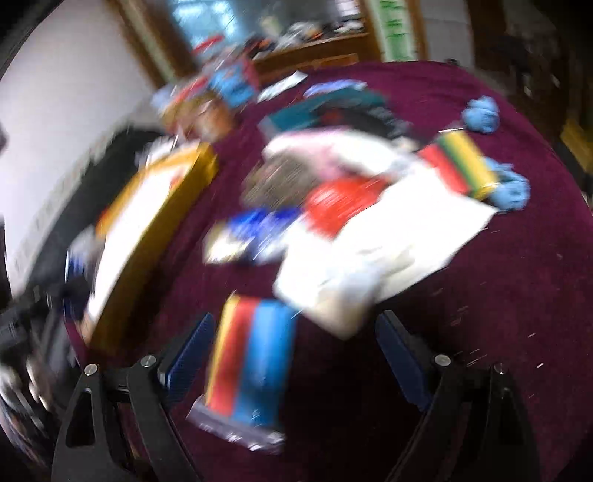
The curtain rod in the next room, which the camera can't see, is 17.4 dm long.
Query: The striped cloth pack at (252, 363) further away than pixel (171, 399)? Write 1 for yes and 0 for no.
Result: 1
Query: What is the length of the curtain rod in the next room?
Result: The curtain rod is 17.4 dm long.
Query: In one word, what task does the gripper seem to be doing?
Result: Grasping
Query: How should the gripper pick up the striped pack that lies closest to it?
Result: Close the jaws gently on its two long sides and lift it slowly so that it doesn't slip or get crushed.
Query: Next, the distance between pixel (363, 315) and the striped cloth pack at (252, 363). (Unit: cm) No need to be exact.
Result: 7
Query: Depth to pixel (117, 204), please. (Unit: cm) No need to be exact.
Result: 36
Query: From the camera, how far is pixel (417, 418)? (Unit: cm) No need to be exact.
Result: 9
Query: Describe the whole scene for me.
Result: A table covered with a dark purple cloth holds a loose pile of small items, including white material, something shiny and red, and packs with colourful stripes. A yellow-edged box stands on the left, and two dark gripper fingers with blue pads reach in from the bottom.
